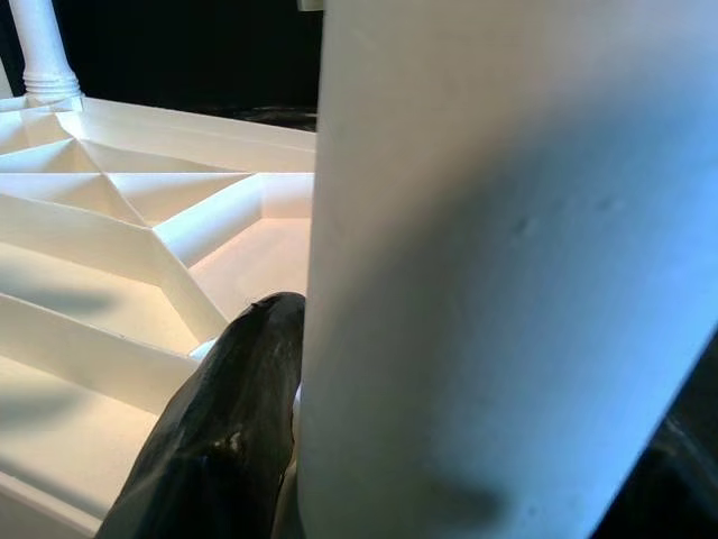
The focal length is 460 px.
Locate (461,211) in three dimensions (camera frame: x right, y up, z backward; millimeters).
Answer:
(11, 6, -48)

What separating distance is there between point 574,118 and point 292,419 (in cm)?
6.1

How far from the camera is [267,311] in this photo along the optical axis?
0.08 meters

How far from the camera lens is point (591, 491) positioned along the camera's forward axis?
0.05 m

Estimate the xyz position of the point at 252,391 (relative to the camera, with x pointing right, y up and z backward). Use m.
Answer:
(-0.015, -0.018, -0.065)

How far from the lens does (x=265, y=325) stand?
77 millimetres

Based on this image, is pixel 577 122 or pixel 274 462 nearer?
pixel 577 122

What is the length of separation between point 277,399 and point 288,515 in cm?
1.9

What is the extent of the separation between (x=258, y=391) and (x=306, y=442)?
0.01 meters

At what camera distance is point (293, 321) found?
0.271 ft

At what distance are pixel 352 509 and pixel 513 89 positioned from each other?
0.186ft

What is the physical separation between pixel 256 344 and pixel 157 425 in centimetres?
1.8

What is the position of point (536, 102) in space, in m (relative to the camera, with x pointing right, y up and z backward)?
(0.017, 0.015, -0.043)

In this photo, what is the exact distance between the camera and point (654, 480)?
0.06 metres

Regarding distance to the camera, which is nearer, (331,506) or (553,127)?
(553,127)

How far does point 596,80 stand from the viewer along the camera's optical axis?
0.136 feet

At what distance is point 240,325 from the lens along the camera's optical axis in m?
0.08

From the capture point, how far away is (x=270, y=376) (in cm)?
6.9

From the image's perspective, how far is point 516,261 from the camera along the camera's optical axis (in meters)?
0.05

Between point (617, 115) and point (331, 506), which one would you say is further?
point (331, 506)

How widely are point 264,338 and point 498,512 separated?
0.04 meters
